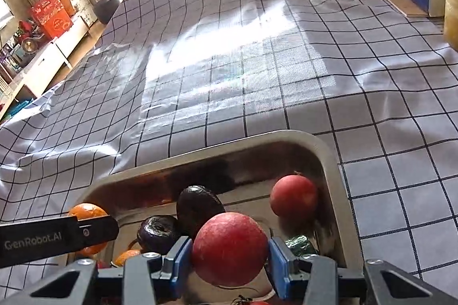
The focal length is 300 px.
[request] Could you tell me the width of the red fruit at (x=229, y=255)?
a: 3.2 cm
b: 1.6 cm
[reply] a
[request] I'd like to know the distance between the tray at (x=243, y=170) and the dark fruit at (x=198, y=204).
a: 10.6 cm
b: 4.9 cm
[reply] b
